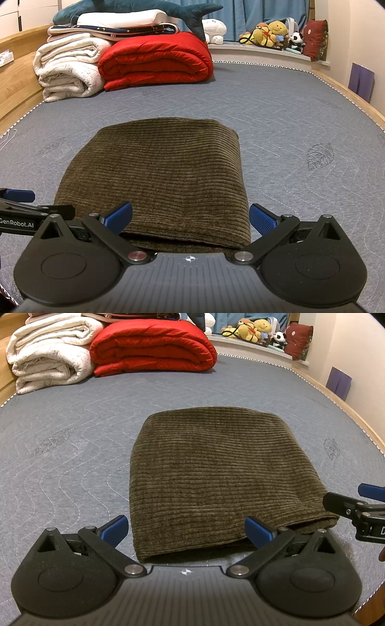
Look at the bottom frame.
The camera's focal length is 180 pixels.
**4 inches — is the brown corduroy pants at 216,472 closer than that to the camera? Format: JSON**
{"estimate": false}

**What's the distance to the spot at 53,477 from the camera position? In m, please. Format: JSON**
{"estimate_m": 0.282}

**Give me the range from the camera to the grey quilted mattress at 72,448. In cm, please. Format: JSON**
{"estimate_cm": 33.9}

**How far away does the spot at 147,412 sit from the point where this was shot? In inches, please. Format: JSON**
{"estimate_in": 17.8}

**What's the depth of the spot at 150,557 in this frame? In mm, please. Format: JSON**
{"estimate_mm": 205}

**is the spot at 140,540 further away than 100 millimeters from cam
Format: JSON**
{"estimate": true}

